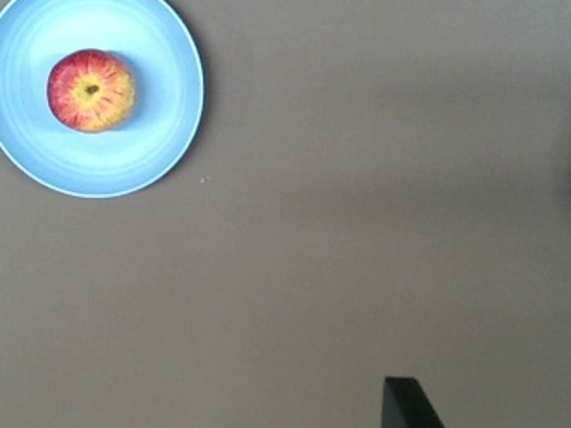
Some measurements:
Laterally, the apple located at 92,88 lies away from the gripper tips by 10.1 cm left.
Along the camera's viewing axis, the apple located at 92,88 is 53.9 cm out.
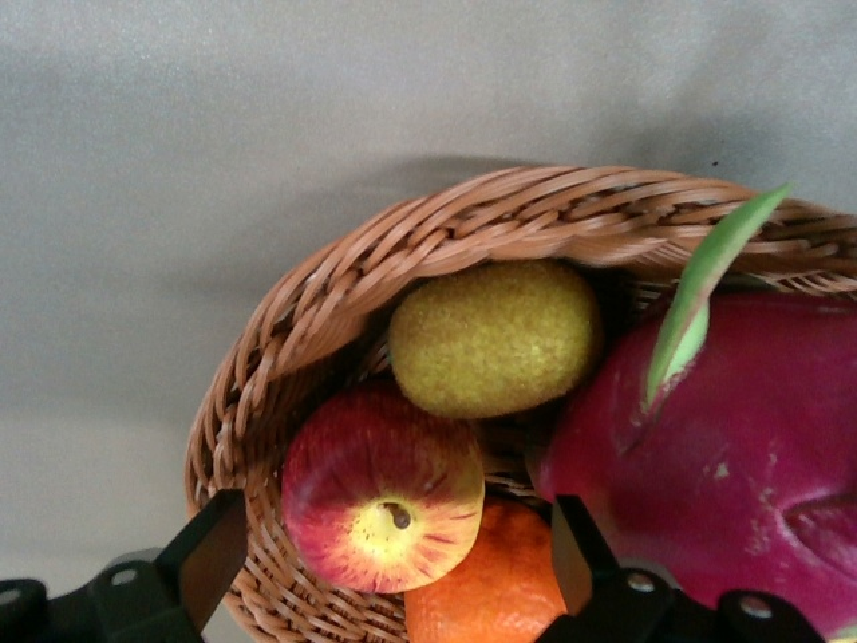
Laterally, the apple located at 382,476 lies away from the gripper tips by 0.5 cm left.
Along the camera's viewing axis, the green fruit located at 492,340 is 14.3 cm out.
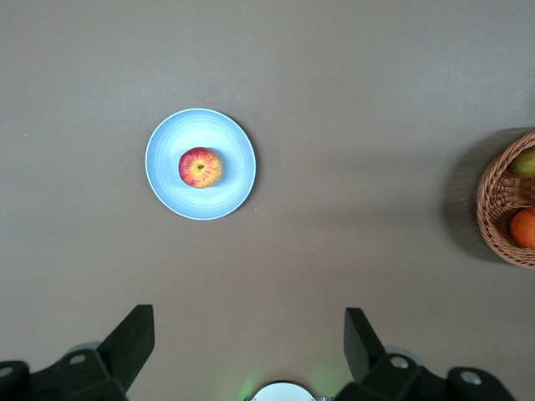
Laterally, the apple located at 199,164 lies away from the gripper tips by 10.6 cm left.
Along the camera's viewing axis, the apple located at 199,164 is 53.1 cm out.
